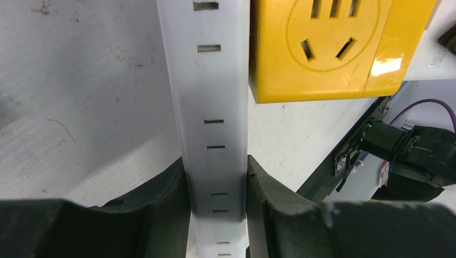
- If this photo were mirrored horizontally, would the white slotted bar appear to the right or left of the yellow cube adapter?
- Right.
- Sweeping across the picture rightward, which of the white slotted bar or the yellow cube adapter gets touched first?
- The white slotted bar.
